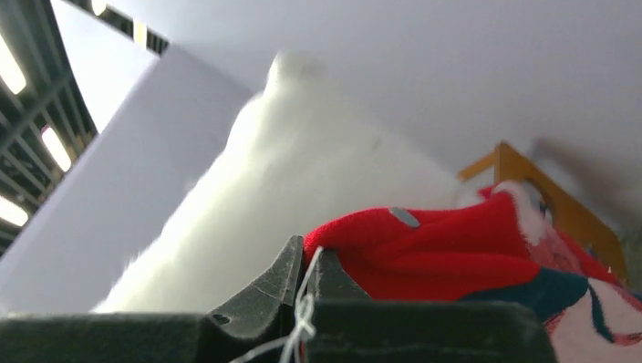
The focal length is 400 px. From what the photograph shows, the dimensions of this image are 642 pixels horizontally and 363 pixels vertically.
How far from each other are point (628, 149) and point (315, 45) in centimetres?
50.1

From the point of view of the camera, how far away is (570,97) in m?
0.519

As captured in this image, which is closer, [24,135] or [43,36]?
[43,36]

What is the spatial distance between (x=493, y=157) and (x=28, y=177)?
4122 millimetres

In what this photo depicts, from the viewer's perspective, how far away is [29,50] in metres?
2.632

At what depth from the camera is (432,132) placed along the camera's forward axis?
0.743 m

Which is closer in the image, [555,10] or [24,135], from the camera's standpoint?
[555,10]

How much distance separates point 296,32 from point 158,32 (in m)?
0.397

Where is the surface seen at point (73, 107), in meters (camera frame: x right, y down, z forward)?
(-2.191, -0.655, 3.533)

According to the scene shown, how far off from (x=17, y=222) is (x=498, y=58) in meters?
4.489

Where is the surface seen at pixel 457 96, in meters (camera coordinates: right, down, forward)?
(0.217, -0.135, 0.628)

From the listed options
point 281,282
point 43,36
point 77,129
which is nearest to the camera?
point 281,282

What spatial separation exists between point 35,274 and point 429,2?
2.903 ft

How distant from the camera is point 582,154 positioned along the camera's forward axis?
59.8cm

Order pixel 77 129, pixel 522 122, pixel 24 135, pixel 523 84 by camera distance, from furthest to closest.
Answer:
1. pixel 77 129
2. pixel 24 135
3. pixel 522 122
4. pixel 523 84

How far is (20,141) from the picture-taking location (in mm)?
3124

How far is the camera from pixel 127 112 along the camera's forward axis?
0.878 metres

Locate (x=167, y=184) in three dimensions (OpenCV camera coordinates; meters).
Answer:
(-0.342, 0.008, 0.886)

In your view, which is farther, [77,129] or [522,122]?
[77,129]

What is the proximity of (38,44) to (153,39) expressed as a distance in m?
2.334

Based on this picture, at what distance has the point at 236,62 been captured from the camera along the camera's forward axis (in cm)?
86.0

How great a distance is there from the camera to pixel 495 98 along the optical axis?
1.947ft

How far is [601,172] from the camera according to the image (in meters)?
0.608
